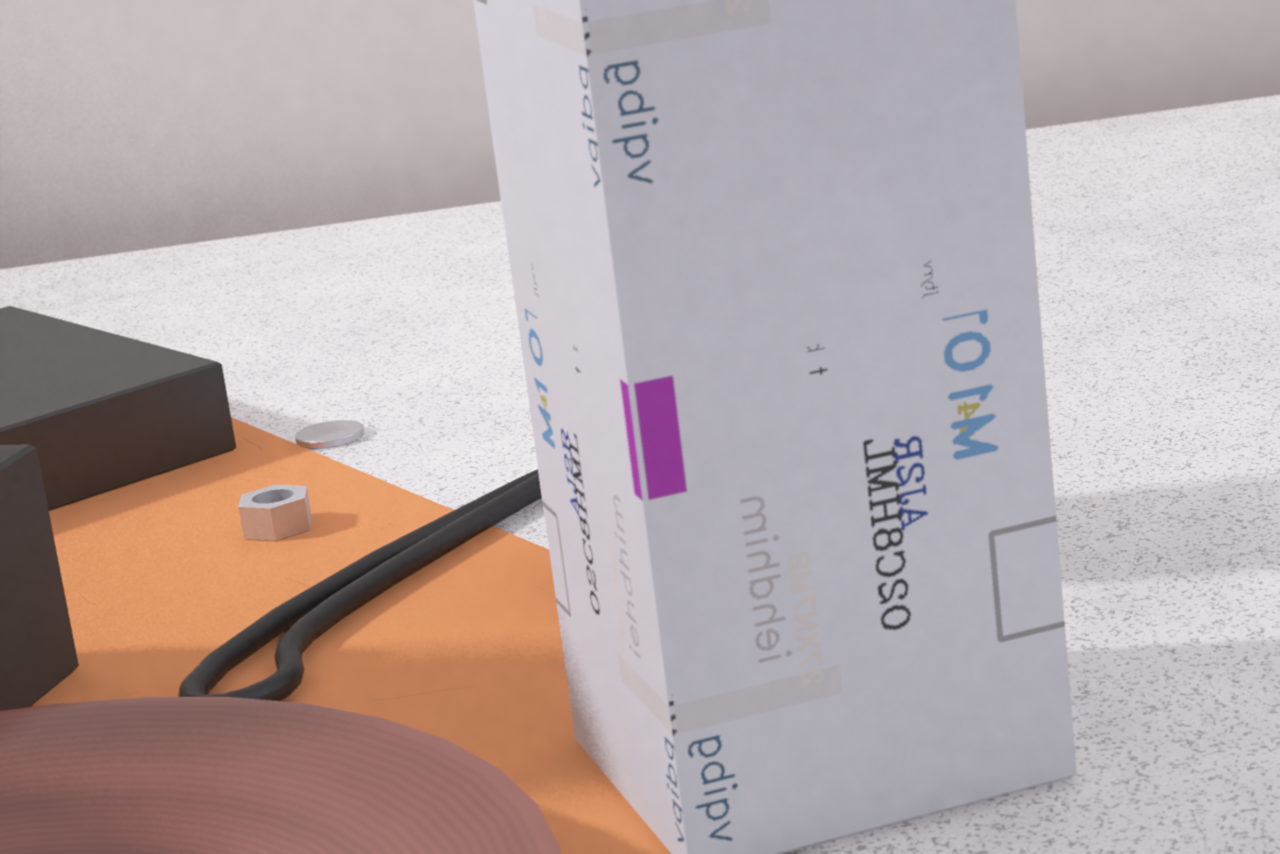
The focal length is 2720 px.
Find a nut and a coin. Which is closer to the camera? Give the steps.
Nut: pixel (275, 512), depth ≈ 65.0 cm
Coin: pixel (329, 434), depth ≈ 72.5 cm
Comparison: 65.0 < 72.5
Closer: nut
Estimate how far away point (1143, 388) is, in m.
0.686
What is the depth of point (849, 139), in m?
0.432
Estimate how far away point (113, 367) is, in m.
0.728
